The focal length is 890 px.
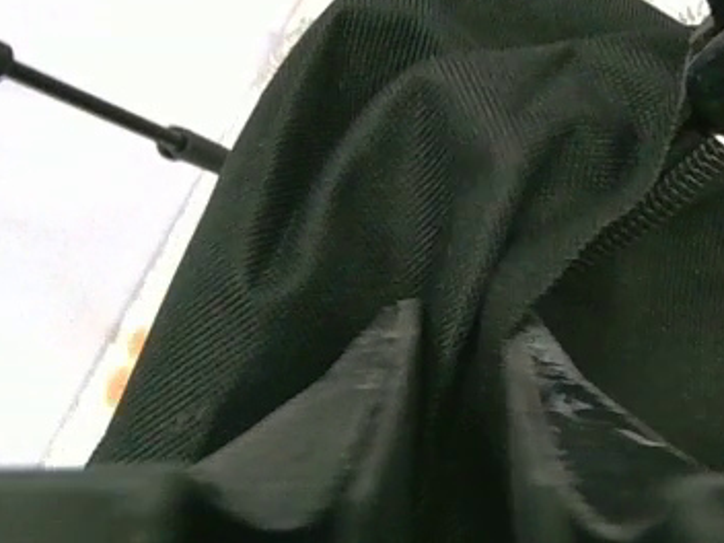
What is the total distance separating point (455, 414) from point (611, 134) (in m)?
0.050

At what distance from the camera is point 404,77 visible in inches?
5.94

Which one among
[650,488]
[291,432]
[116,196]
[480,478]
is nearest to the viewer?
[650,488]

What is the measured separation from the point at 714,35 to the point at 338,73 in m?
0.064

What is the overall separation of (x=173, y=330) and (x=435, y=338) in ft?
0.136

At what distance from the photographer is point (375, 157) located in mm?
146

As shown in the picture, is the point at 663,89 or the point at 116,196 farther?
the point at 116,196

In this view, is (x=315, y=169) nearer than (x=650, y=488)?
No

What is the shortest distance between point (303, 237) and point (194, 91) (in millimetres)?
621

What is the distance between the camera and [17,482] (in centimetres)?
3.7

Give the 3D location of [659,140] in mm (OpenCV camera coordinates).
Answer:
(47, -20, 133)

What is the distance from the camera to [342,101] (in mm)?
154

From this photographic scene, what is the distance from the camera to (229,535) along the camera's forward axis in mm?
44

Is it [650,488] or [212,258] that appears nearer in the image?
[650,488]

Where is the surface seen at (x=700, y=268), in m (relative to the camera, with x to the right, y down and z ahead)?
(0.062, 0.000, 0.157)

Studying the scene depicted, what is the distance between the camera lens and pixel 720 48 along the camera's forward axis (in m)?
0.116

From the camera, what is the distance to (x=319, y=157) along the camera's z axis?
0.151m

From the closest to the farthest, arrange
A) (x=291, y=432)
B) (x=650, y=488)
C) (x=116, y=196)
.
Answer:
(x=650, y=488), (x=291, y=432), (x=116, y=196)

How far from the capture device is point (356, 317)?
0.473ft

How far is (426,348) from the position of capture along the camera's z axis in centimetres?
13.3

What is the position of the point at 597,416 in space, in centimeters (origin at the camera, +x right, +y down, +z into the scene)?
(2.5, 1.5, 9.3)
